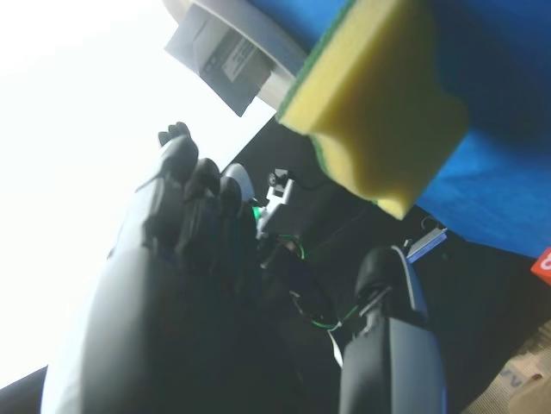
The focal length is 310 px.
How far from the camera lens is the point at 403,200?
15.3 centimetres

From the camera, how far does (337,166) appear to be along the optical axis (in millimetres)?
137

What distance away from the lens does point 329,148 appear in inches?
5.02
